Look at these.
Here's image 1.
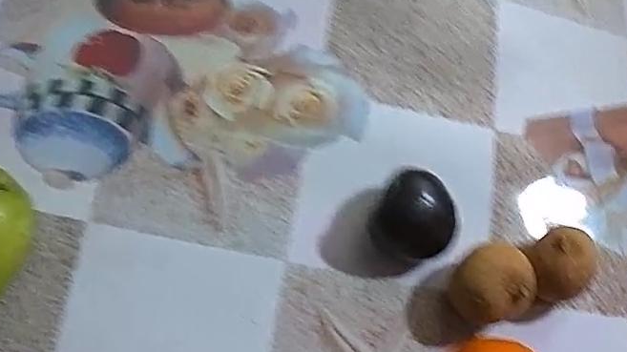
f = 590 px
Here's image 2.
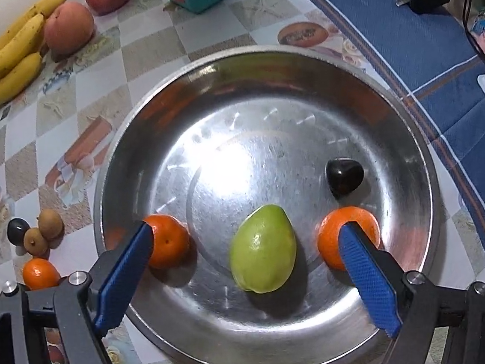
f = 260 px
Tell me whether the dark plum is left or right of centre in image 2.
right
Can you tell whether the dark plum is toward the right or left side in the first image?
right
